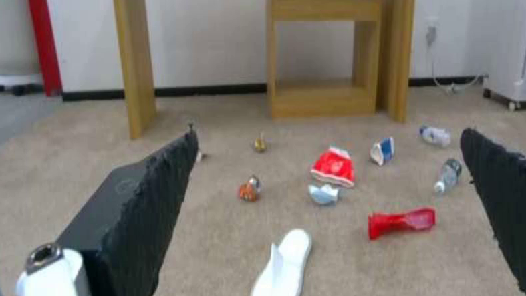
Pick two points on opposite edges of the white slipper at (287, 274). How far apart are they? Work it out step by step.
Real span ≈ 9.5 cm
Edges: (266, 265), (302, 281)
Span in pixels = √((302 − 266)² + (281 − 265)²) = 39 px
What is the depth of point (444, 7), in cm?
223.0
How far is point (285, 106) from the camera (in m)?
1.70
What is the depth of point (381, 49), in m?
1.85
